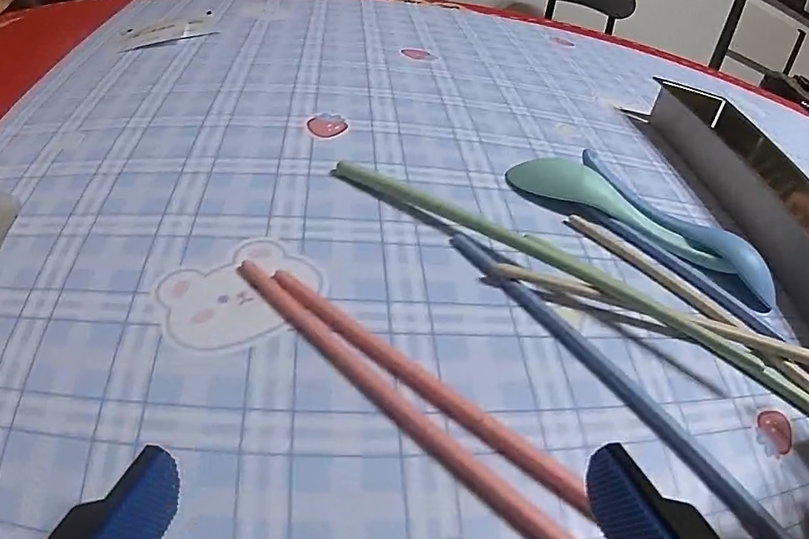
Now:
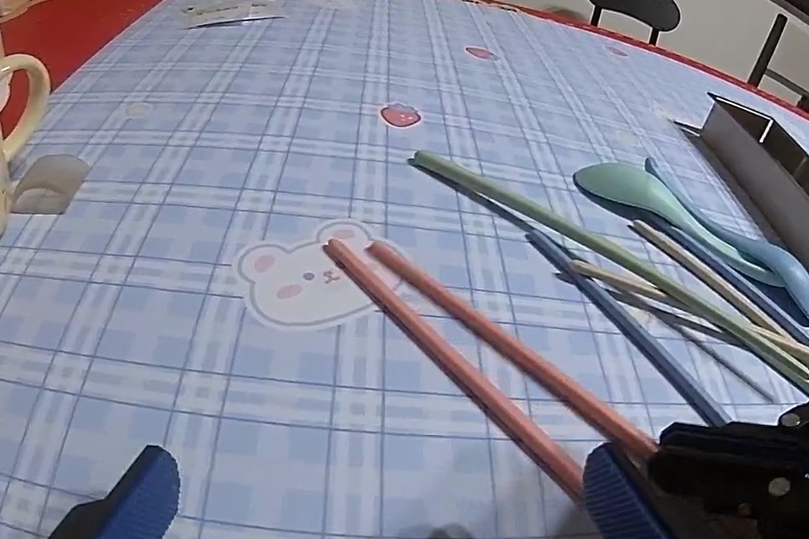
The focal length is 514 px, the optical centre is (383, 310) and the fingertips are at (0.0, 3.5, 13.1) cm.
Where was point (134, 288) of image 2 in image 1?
[59, 321]
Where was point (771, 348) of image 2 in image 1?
[718, 339]
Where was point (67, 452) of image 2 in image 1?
[0, 483]
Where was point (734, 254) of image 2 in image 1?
[680, 243]
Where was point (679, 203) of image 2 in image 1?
[619, 194]
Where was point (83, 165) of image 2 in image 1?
[15, 201]
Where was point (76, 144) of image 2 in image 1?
[11, 179]
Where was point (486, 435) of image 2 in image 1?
[398, 452]
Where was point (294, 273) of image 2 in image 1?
[209, 296]
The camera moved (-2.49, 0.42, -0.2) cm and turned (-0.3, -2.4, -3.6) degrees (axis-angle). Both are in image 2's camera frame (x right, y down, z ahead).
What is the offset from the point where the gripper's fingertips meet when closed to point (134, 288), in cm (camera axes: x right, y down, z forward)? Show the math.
In image 1: (59, 321)
Lens distortion: too large to triangulate
Depth by eye ≈ 18.2 cm
Right of the camera ≈ -9.7 cm
Down from the camera ≈ -0.8 cm
From the fingertips = (right, down, depth) - fingertips = (-9.7, -0.8, 18.2) - (0.0, 3.5, 13.1) = (-9.7, -4.3, 5.1) cm
Between the fingers? no
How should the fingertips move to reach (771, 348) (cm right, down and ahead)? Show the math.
In image 1: (718, 339)
Lens distortion: too large to triangulate
Depth by eye ≈ 20.2 cm
Right of the camera ≈ 19.3 cm
Down from the camera ≈ 1.9 cm
From the fingertips = (right, down, depth) - fingertips = (19.3, 1.9, 20.2) - (0.0, 3.5, 13.1) = (19.3, -1.6, 7.1) cm
Between the fingers? no
